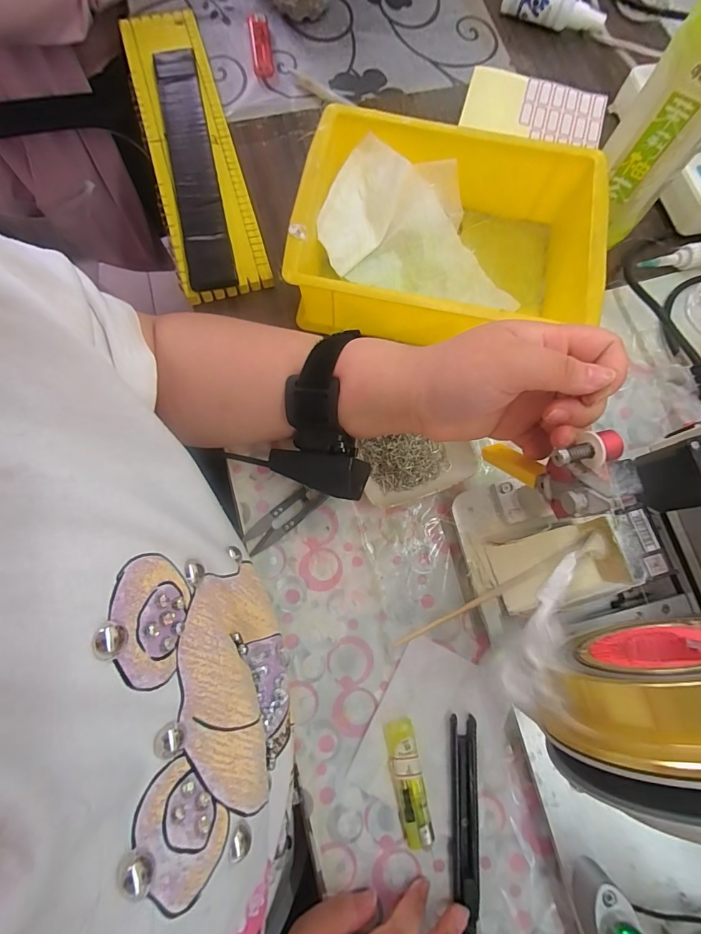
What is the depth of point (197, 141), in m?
0.398
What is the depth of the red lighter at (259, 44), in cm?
44.7
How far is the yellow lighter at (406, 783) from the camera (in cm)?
29.0
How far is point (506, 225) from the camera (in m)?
0.324
